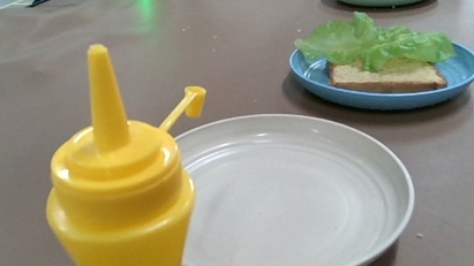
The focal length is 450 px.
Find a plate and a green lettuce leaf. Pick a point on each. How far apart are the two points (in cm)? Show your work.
Plate: at (303, 199), depth ≈ 33.0 cm
Green lettuce leaf: at (341, 42), depth ≈ 51.7 cm
Offset in the image plane ≈ 18.7 cm
Depth offset = 51.7 − 33.0 = 18.7 cm
Distance = √(offset in the image plane² + depth offset²) = √(18.7² + 18.7²) = 26.4 cm
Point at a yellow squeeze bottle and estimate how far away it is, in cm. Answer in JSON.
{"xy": [121, 199], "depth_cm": 11.9}
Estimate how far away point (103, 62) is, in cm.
12.6
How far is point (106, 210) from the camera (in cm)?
11.9
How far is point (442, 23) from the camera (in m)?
0.653
